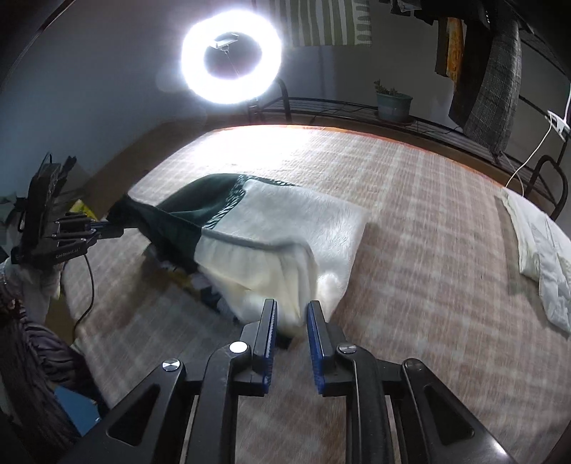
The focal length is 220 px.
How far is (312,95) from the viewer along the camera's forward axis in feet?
4.06

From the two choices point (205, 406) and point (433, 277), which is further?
point (433, 277)

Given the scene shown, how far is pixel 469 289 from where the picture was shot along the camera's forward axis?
0.20 m

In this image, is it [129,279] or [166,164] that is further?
[166,164]

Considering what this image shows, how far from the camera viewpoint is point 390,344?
0.19 meters

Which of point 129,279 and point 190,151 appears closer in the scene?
point 129,279

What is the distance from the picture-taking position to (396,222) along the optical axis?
0.870 ft

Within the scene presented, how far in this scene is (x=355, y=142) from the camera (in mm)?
386

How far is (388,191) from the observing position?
299 mm

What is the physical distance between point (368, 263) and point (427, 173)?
0.22 meters

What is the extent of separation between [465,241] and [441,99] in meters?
1.18

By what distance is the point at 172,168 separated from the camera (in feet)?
1.60

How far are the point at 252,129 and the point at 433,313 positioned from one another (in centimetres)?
55.2

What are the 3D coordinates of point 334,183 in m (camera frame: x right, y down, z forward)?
(0.072, -0.097, 0.324)

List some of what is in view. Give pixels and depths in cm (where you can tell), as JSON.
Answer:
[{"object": "potted plant", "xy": [393, 102], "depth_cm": 61.1}, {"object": "folded white cloth", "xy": [542, 246]}, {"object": "ring light", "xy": [230, 57]}]

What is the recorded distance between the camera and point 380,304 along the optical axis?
0.21m

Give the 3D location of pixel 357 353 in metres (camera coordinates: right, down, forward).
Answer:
(0.026, 0.040, 0.072)

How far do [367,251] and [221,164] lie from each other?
34.6cm
